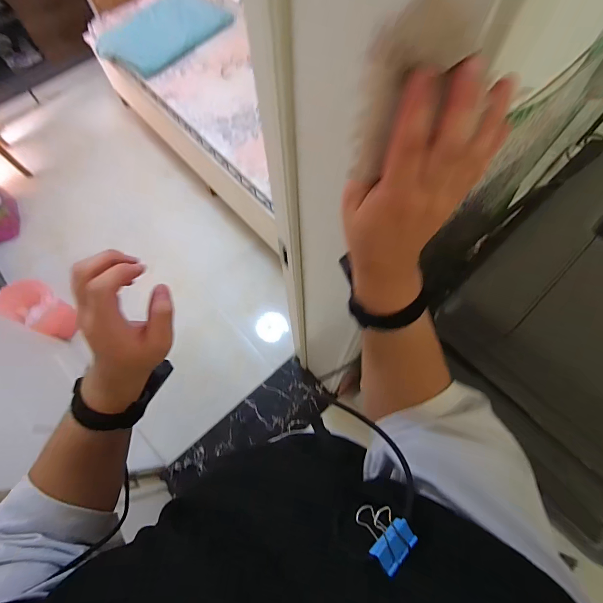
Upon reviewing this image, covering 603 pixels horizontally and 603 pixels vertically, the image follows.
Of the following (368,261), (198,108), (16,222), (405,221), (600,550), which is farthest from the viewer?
(16,222)

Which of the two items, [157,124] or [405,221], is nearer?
[405,221]

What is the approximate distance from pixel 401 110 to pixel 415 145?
2.5 cm

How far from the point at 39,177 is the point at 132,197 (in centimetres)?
62.0

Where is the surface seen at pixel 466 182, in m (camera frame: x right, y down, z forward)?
(0.126, -0.091, 0.258)

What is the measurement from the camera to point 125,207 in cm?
202.2

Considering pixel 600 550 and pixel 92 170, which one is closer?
pixel 600 550

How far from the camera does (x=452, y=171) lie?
0.790 feet

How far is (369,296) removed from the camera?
1.081 feet

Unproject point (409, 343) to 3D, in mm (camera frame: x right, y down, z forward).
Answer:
(117, 45, 365)

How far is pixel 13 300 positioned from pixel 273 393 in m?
1.31

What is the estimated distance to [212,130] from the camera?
5.269 ft

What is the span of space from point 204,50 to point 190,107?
35.2 cm

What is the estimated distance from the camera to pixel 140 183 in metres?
2.02

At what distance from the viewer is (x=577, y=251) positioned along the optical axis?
423 mm

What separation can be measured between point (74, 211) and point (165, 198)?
570mm

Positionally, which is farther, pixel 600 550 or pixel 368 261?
pixel 600 550

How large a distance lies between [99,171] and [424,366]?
236.0 cm

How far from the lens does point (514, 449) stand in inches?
14.03

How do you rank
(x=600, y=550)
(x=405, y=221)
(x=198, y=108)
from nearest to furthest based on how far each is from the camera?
(x=405, y=221)
(x=600, y=550)
(x=198, y=108)

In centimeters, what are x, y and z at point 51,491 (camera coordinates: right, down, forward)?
(-25.7, 19.6, 34.7)

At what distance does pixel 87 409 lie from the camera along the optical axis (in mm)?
354

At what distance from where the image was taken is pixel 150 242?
1.98 metres
